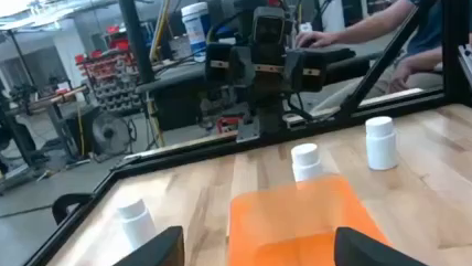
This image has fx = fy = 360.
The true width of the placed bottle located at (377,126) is 0.039 meters.
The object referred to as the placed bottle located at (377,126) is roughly 0.078 meters long.
